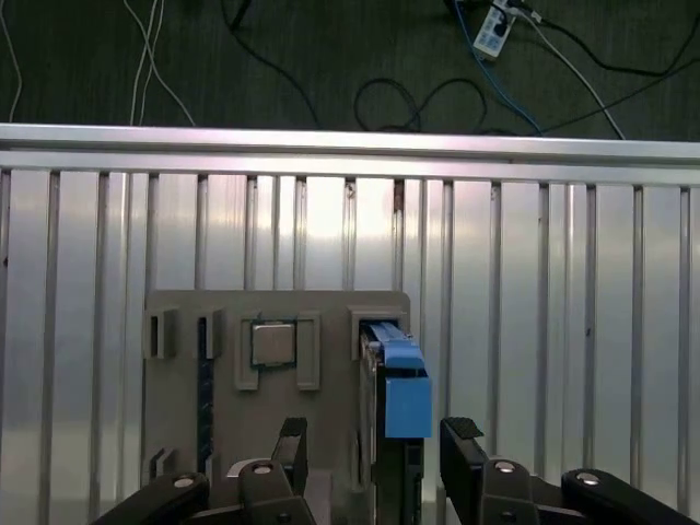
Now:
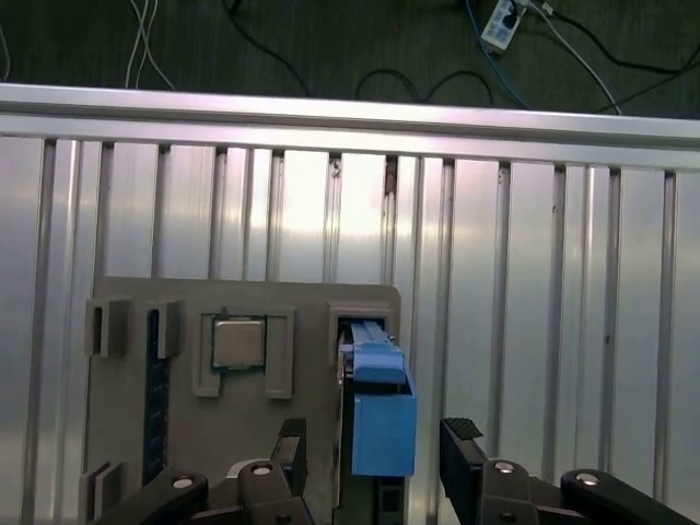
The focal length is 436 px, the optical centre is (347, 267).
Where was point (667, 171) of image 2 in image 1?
[636, 186]
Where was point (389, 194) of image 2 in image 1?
[398, 211]
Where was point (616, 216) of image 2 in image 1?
[593, 225]
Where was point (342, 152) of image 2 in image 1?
[357, 177]
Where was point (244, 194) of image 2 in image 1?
[273, 215]
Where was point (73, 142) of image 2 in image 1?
[124, 174]
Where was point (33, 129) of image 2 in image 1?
[89, 164]
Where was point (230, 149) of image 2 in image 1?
[259, 176]
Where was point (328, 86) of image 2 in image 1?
[328, 96]
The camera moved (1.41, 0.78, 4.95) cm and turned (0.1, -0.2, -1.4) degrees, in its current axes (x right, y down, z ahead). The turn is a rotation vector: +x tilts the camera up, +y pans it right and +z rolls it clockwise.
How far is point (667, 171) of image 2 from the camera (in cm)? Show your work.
Match in image 1: (636, 186)
Lens distortion: small
Without the rotation = (636, 186) rotated by (-0.1, 0.2, 1.4) degrees = (640, 194)
Parallax in x = 640 − 667 = -27 px
Pixels from centre = 640 − 347 = 293 px
Depth = (focal length × move right − pixels from centre × move ahead) / parallax = (436 × 1.41 − 293 × 4.95) / (-27) = (614.76 − 1450.35) / (-27) = -835.59 / (-27) = 30.9 cm
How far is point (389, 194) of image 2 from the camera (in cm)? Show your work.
Match in image 1: (398, 211)
Lens distortion: small
Without the rotation = (398, 211) rotated by (-0.1, 0.2, 1.4) degrees = (401, 213)
Parallax in y = 213 − 194 = 19 px
Pixels from centre = 213 − 267 = -54 px
Depth = (focal length × move down − pixels from centre × move ahead) / parallax = (436 × 0.78 − (-54) × 4.95) / 19 = (340.08 − (-267.3)) / 19 = 607.38 / 19 = 32.0 cm
